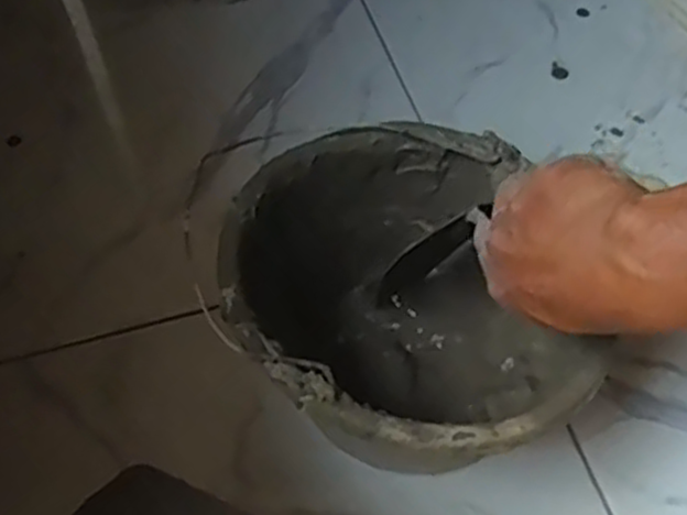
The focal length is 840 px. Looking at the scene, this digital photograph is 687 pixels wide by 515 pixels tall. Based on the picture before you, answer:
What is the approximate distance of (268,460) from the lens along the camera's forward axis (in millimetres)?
593

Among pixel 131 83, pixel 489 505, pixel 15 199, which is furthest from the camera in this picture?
pixel 131 83

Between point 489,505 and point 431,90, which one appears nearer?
point 489,505

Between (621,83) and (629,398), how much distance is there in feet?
1.133

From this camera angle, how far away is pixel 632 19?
86.9cm

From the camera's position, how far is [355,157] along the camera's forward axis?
22.86 inches

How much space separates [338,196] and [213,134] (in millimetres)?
244

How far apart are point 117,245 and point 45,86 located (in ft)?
0.706

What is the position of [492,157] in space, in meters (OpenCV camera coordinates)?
(0.098, -0.066, 0.551)

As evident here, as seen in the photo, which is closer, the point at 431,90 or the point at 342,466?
the point at 342,466

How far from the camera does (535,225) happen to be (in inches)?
15.09

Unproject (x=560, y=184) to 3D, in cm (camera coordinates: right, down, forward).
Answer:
(9.9, -3.3, 38.0)

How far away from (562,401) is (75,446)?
1.173 feet

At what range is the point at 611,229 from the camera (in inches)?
13.49

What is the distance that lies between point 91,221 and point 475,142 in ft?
1.199

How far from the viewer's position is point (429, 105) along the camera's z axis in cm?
81.3

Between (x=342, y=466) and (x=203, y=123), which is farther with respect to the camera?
(x=203, y=123)

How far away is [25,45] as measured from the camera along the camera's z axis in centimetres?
84.6

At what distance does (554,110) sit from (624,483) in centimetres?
37.2

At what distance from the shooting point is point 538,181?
39.3 centimetres

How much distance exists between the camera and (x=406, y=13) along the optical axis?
2.854 feet

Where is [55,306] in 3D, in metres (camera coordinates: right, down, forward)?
(-0.238, 0.041, 0.690)

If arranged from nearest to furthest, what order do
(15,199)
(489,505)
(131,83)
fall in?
(489,505)
(15,199)
(131,83)
